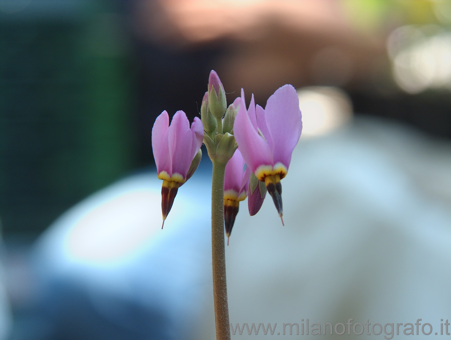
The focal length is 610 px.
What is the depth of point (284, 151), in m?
0.11
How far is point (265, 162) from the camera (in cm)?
10.5
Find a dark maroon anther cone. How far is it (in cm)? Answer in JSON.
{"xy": [167, 197], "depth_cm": 10.9}
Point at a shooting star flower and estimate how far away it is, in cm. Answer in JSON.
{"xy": [270, 137], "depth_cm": 10.8}
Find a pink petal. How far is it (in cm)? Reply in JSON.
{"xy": [284, 123], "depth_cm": 10.7}
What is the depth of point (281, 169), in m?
0.11
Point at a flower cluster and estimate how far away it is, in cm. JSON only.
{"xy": [223, 142], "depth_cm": 10.4}
